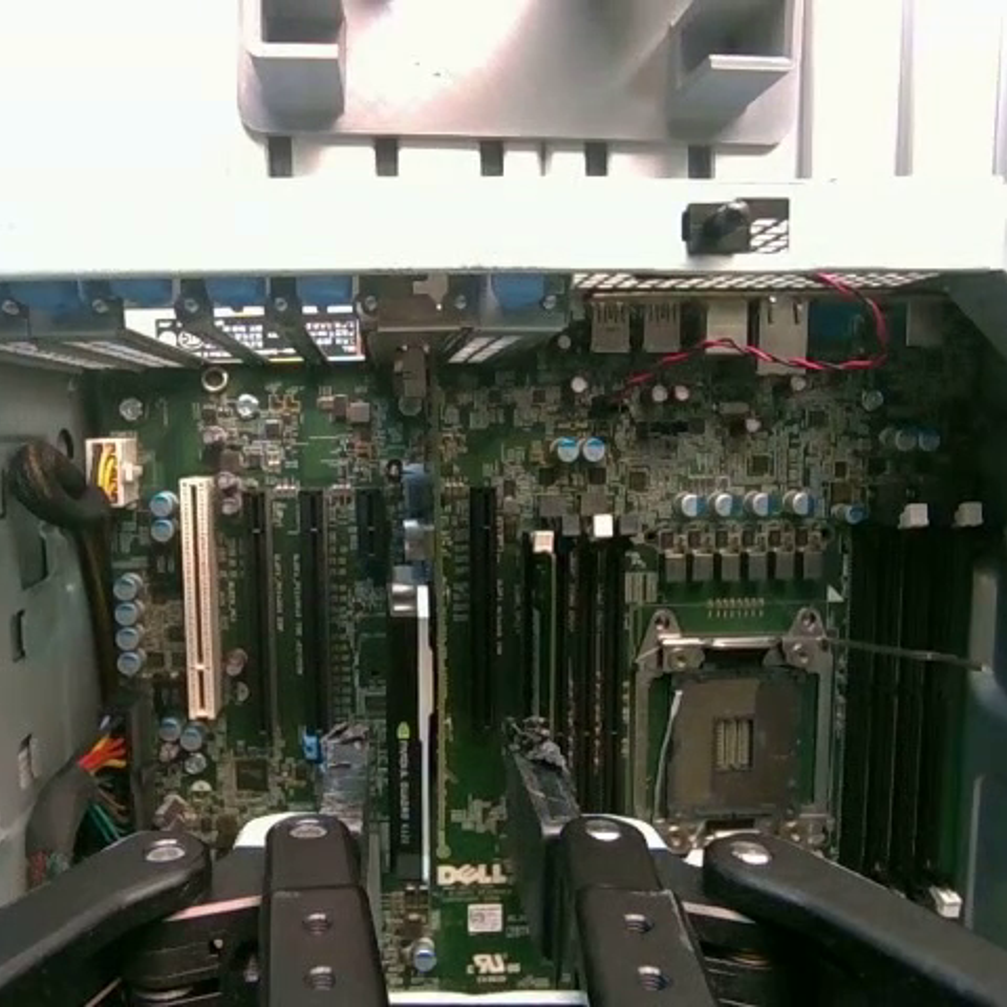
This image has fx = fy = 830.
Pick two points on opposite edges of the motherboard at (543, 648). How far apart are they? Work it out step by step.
True size ≈ 26.8 cm
Edge pixels: (143, 684), (855, 621)
Apparent size = √((855 − 143)² + (684 − 621)²) = 715 px
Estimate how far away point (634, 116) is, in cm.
30.8
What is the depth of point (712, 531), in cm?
30.6
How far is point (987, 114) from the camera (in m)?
0.311
